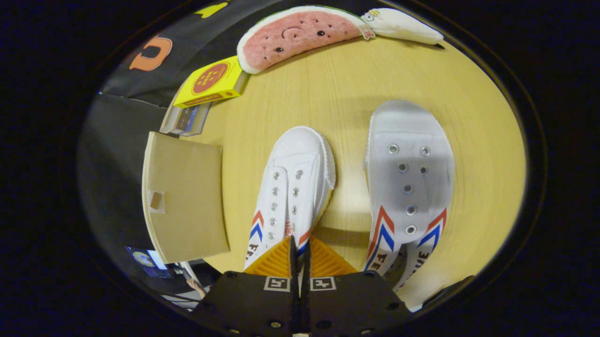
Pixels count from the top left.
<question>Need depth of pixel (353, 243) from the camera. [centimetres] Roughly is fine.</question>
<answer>Around 15 centimetres.</answer>
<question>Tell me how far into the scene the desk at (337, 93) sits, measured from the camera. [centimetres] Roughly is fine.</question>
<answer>19 centimetres from the camera.</answer>
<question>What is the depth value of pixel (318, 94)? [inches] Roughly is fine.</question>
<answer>Approximately 8 inches.</answer>
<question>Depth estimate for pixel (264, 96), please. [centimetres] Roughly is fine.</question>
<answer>That's 26 centimetres.</answer>
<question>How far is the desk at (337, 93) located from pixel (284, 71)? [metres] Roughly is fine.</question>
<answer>Roughly 0.16 metres.</answer>
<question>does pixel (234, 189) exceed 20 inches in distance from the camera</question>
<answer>Nope.</answer>
